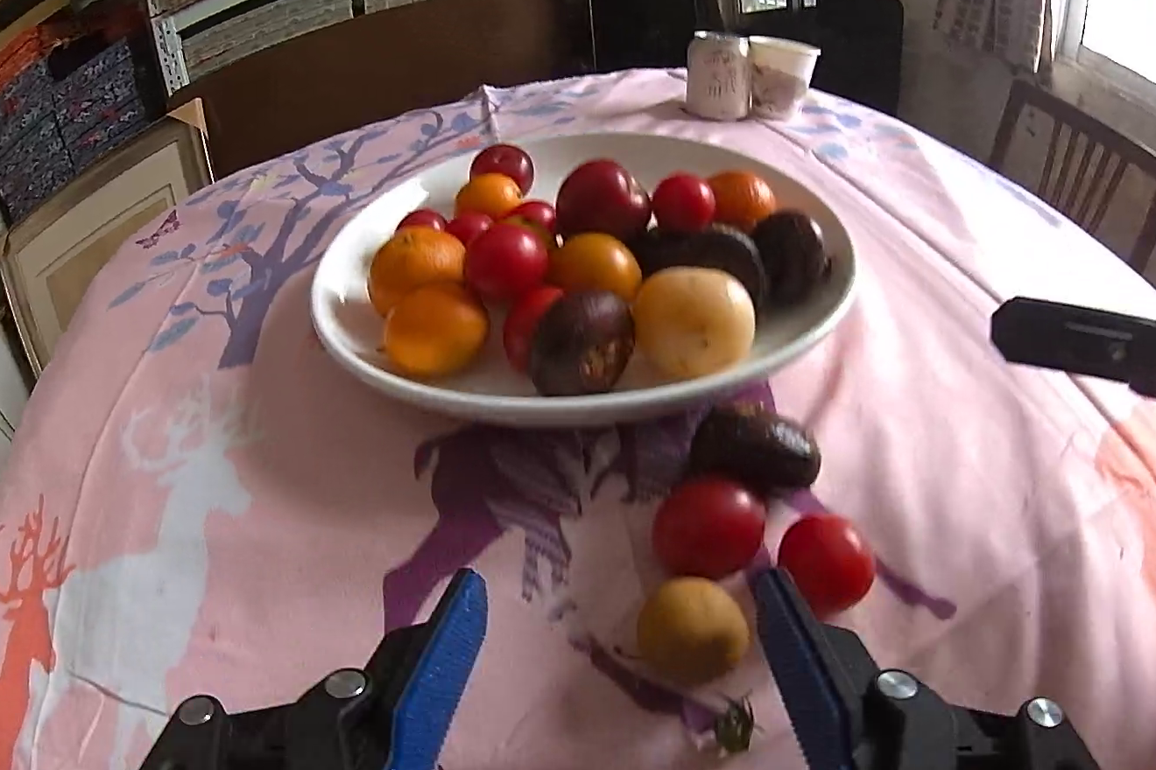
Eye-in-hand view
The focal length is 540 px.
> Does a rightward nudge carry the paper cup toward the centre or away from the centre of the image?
Away from the centre
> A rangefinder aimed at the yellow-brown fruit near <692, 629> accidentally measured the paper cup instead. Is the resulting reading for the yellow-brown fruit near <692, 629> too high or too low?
Too high
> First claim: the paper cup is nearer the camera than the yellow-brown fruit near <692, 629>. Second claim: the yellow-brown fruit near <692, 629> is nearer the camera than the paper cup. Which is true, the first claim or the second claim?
The second claim
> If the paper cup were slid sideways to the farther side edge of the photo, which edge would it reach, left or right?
Left
